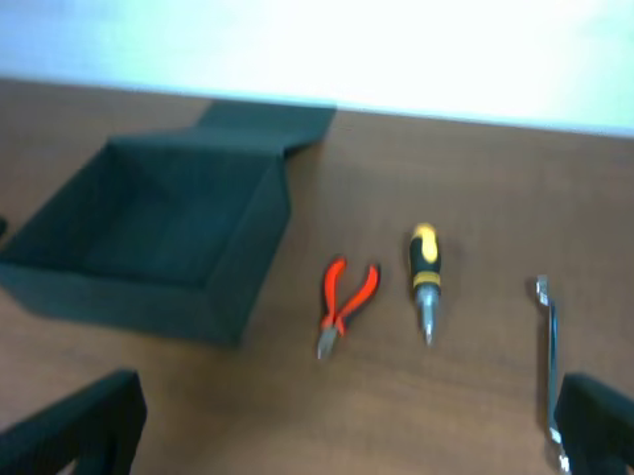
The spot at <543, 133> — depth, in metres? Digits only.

0.547

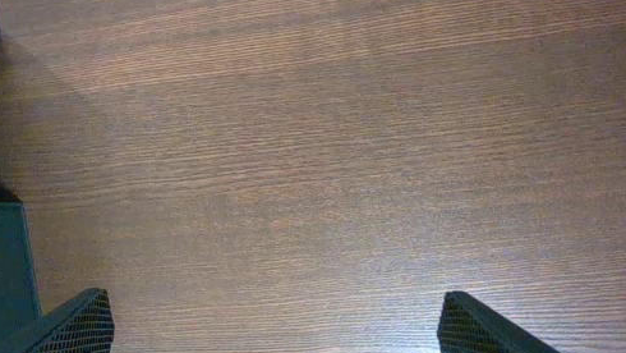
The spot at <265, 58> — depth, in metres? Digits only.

0.367

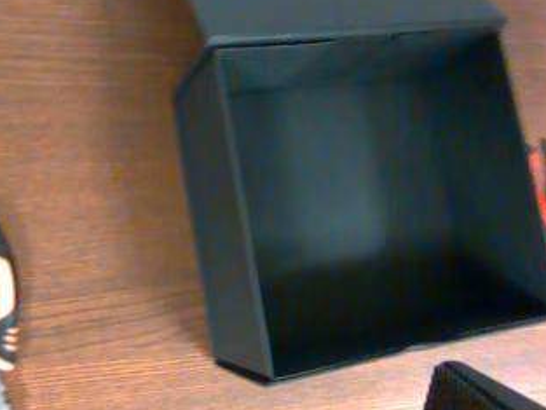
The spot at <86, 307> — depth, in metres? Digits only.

0.334

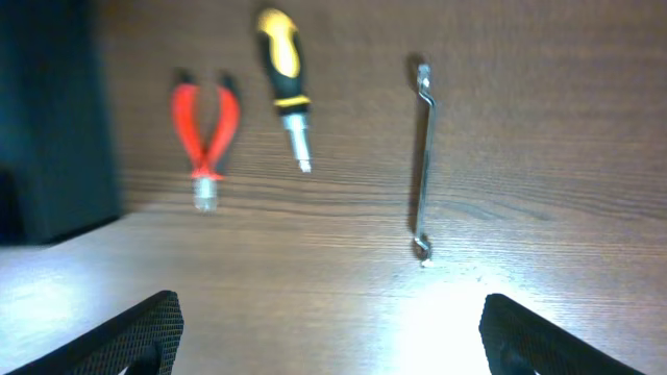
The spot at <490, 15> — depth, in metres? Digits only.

0.266

